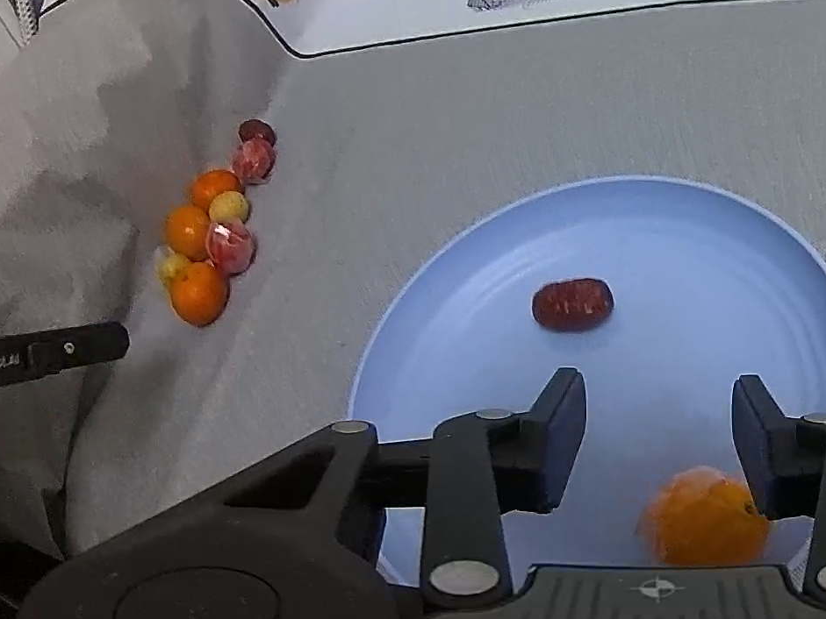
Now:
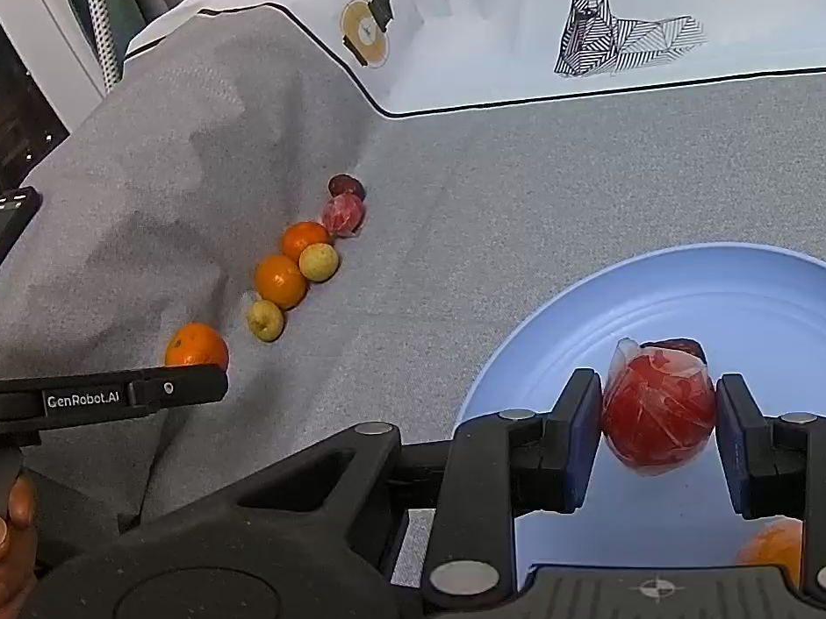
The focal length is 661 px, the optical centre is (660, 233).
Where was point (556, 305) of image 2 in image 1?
[458, 244]
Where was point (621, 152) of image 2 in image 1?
[531, 84]
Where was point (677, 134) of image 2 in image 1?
[589, 65]
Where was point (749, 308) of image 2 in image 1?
[659, 243]
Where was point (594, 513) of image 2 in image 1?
hidden
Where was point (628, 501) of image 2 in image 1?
hidden
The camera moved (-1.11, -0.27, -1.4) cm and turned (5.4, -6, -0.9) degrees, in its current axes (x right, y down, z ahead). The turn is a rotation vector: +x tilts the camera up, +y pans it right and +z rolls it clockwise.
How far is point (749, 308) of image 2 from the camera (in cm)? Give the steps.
Same point in image 1: (659, 243)
Lens distortion: small
With the camera's turn undone = (659, 243) rotated by (-5.4, 6, 0.9) degrees = (728, 306)
Parallax in x = 728 - 749 = -21 px
Pixels from centre = 728 - 660 = 68 px
Depth = (focal length * move right - pixels from centre * move ahead) / parallax = (661 * (-1.11) - 68 * (-1.4)) / (-21) = (-733.71 - (-95.2)) / (-21) = -638.51 / (-21) = 30.4 cm
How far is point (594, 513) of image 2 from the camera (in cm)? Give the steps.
Same point in image 1: hidden, so can't triangulate
Depth ≈ 25.0 cm
